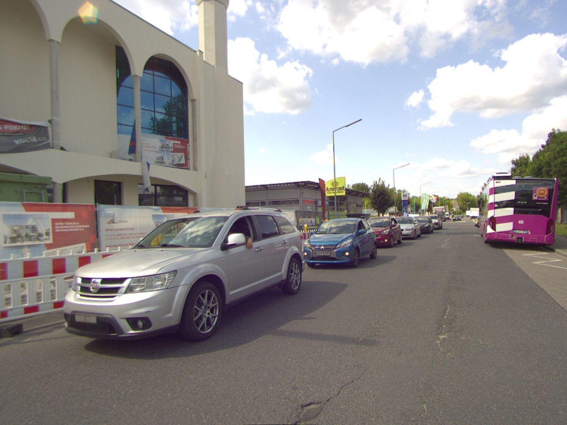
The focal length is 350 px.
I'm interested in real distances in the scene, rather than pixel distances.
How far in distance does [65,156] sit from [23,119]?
103 inches

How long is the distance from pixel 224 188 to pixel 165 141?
489cm

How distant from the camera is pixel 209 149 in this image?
23702 millimetres

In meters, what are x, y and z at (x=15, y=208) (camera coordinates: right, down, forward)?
(-5.17, -0.07, 6.72)

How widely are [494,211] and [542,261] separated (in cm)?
544

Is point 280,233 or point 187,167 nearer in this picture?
point 280,233

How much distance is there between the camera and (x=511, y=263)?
1021 centimetres

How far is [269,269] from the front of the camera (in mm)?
6270

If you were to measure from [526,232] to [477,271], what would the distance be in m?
8.59

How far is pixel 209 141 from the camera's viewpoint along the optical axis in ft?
77.9

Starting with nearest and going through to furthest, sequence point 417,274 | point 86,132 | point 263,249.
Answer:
point 263,249 < point 417,274 < point 86,132

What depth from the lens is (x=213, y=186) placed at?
23656 millimetres

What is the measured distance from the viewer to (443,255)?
1201 centimetres

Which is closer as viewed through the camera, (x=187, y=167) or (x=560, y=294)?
(x=560, y=294)

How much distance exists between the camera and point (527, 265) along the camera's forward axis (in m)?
10.1

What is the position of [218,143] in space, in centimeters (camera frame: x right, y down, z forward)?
(-455, -461, 2437)

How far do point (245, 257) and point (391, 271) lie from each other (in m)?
4.98

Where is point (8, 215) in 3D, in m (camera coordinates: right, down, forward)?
(-5.20, 0.06, 6.59)

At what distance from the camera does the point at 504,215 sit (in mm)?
15620

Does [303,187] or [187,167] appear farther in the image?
[303,187]

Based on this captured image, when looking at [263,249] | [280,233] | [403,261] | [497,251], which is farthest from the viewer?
[497,251]

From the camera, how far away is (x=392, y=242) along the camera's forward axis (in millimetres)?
17919

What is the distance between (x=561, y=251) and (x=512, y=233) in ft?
7.36
